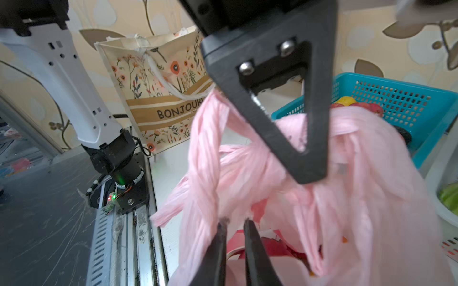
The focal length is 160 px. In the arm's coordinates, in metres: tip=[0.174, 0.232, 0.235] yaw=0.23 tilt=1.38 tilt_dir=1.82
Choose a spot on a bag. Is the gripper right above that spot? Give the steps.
Bag: pixel (155, 67)
Spot straight below the gripper: below the image
Gap right in the image ~ -0.173 m
Gap up in the image ~ 0.337 m
Image right, in the arm's axes = (cos(yaw), sin(yaw)) = (cos(0.23), sin(0.23)) = (0.974, 0.228)
Image up, in the arm's axes = (-sin(yaw), cos(yaw)) = (-0.228, 0.974)
Move = gap right * image right + gap up * image up = -0.173 * (0.974, 0.228) + 0.337 * (-0.228, 0.974) = (-0.245, 0.289) m
Goal = tip + move = (0.174, 0.232) + (-0.245, 0.289) = (-0.071, 0.521) m
Distance to move = sqrt((-0.245)**2 + 0.289**2) = 0.379 m
Lined up (within 0.02 m)? 0.379 >= 0.02, so no
